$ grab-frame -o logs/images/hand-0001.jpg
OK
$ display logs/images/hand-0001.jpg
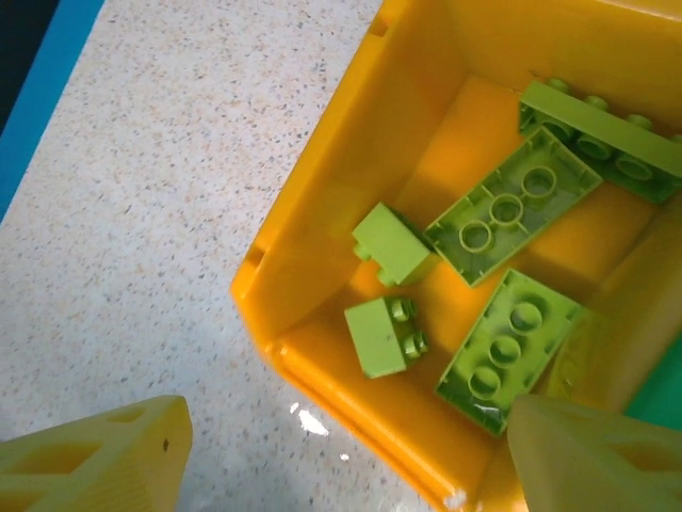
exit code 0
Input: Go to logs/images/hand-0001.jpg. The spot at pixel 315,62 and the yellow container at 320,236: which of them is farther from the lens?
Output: The spot at pixel 315,62 is more distant.
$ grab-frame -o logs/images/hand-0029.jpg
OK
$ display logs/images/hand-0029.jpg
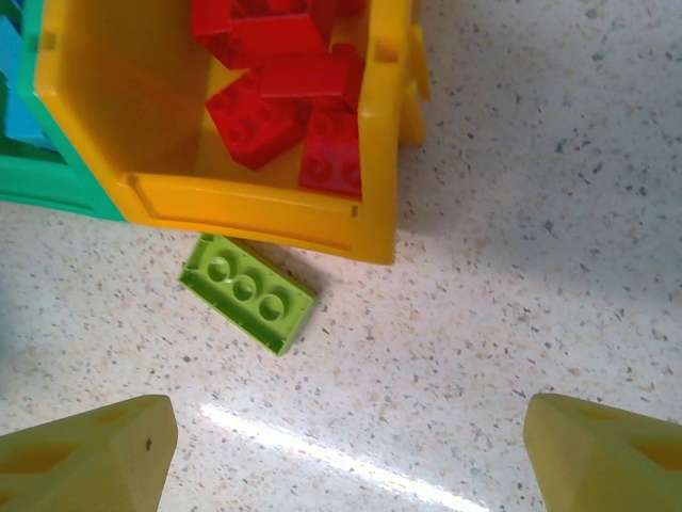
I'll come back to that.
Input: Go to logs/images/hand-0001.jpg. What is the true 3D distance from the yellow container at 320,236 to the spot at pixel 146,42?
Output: Roughly 24 cm in a straight line.
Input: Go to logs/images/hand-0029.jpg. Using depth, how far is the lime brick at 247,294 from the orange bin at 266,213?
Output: ~5 cm
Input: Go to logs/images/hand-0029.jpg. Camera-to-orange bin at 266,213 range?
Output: Its depth is about 16 cm.
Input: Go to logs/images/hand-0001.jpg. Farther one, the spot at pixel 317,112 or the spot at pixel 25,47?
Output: Looks like the spot at pixel 25,47.
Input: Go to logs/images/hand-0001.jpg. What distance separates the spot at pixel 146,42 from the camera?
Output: 30 cm, roughly.
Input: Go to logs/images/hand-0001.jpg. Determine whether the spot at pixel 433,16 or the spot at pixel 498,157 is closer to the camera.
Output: The spot at pixel 433,16, by the look of it.
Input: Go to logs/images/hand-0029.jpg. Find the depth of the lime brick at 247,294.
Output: I'd estimate 19 cm.
